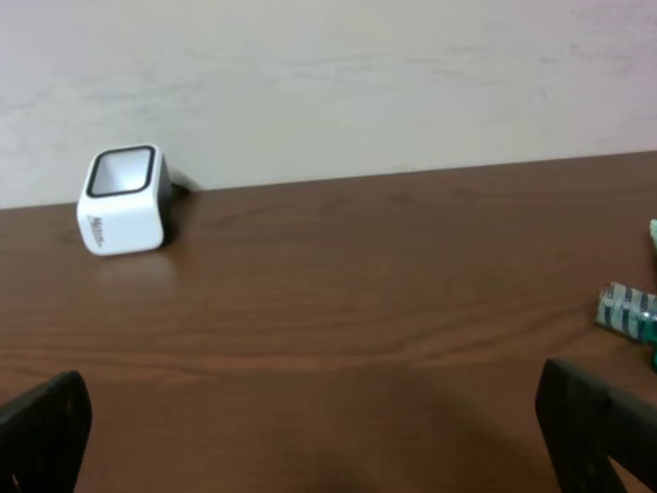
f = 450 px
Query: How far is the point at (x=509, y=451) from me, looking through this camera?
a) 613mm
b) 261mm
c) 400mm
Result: b
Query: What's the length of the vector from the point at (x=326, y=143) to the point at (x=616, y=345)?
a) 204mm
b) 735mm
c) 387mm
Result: c
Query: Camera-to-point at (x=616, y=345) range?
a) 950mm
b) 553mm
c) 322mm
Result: c
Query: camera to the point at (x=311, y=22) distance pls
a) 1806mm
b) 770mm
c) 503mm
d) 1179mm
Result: c
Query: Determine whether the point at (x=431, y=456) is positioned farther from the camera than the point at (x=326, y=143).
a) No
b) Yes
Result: a
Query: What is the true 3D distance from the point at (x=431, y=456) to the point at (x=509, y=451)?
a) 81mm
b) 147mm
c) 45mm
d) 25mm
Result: c
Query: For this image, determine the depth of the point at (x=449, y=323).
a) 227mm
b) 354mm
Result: b
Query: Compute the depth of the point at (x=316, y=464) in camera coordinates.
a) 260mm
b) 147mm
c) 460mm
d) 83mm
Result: a
